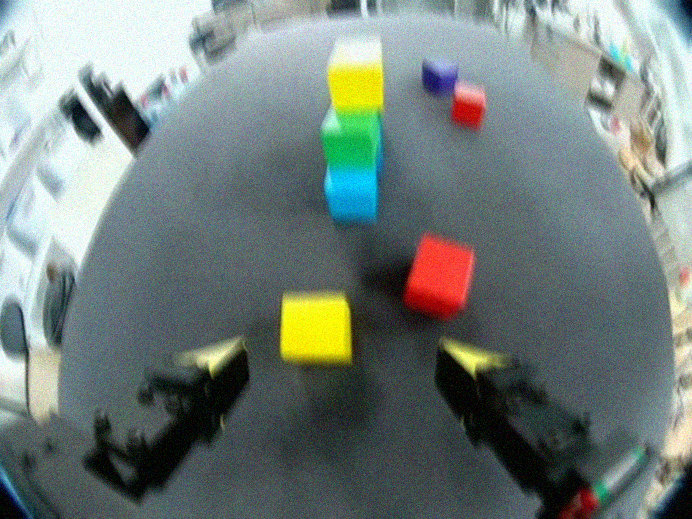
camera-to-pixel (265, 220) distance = 7.4 inches
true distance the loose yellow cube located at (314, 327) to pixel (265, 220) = 4.0 inches
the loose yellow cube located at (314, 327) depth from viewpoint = 4.8 inches
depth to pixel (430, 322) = 5.6 inches
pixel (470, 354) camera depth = 3.5 inches
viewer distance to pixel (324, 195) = 7.5 inches
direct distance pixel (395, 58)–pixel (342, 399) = 16.1 inches
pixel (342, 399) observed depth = 5.1 inches
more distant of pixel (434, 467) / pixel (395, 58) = pixel (395, 58)
